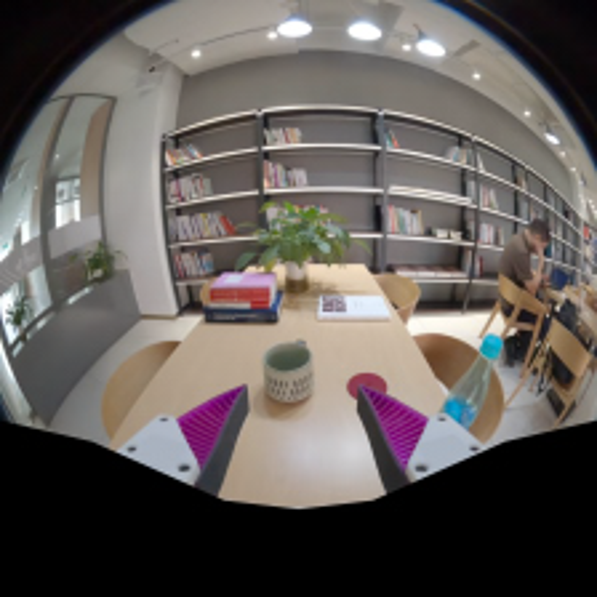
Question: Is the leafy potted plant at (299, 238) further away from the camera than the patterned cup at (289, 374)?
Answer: Yes.

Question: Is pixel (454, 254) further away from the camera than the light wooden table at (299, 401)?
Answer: Yes.

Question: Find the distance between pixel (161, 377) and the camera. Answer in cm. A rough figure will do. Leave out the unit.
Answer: 48

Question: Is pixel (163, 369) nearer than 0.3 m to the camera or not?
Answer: No.

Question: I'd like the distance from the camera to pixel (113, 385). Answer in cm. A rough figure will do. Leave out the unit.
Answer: 45

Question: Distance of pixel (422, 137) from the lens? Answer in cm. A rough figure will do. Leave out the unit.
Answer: 174

